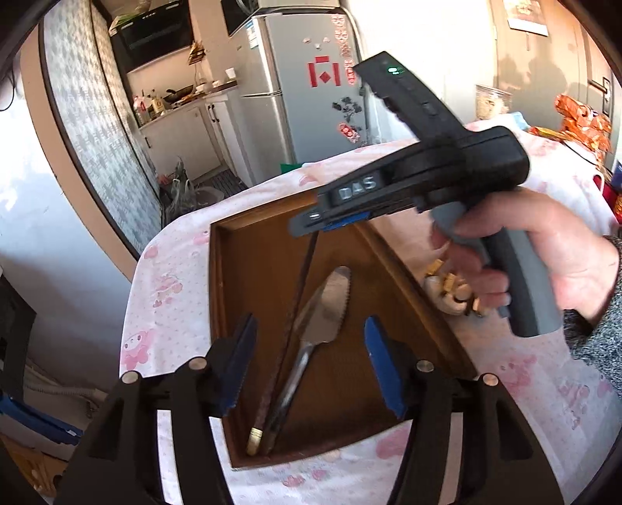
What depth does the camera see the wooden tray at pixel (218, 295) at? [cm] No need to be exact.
22 cm.
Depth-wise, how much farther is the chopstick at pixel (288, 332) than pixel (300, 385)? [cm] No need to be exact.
3 cm.
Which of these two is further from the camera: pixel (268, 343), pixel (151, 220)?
Pixel (151, 220).
